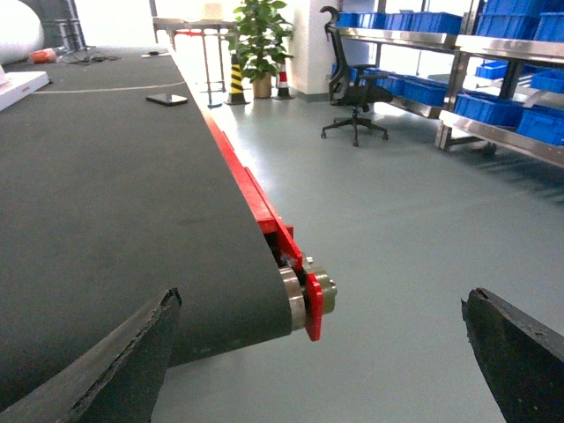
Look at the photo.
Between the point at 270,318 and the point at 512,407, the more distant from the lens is the point at 270,318.
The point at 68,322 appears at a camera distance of 38.2 cm.
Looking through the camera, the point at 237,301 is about 41.6 cm away.
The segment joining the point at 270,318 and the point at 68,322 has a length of 22.1 cm.
